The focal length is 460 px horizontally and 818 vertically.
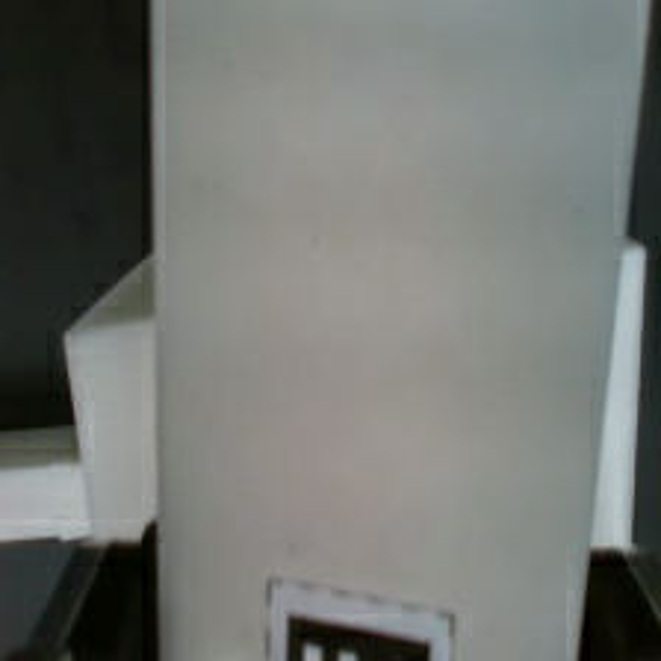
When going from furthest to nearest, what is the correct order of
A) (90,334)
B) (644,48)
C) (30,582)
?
(30,582)
(644,48)
(90,334)

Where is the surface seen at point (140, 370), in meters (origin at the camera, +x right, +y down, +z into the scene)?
(-0.045, 0.006, 0.108)

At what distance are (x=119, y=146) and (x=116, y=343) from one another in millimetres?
139

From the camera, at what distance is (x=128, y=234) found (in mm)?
230

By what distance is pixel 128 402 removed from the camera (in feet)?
0.357

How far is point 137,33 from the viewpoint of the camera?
0.711 feet

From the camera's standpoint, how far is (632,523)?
24.8 cm

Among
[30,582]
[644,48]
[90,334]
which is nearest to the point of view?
[90,334]

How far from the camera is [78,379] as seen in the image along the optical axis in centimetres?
10.7

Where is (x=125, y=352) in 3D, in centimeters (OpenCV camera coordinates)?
(-4.8, 0.4, 10.7)

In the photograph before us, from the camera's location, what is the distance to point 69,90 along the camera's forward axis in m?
0.221

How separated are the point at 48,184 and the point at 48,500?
0.086 metres

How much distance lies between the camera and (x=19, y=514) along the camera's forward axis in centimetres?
22.7

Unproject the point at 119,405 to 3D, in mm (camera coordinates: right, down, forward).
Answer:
(-50, 11, 109)

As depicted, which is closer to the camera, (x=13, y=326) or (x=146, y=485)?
(x=146, y=485)

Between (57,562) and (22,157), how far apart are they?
0.122m

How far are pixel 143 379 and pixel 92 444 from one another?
15mm

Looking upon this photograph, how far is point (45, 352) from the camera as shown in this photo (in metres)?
0.239

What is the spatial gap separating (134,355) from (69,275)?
154 millimetres

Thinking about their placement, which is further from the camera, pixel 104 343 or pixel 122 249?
pixel 122 249

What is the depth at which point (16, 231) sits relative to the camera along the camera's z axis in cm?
23.0

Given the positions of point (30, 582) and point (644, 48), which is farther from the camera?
point (30, 582)
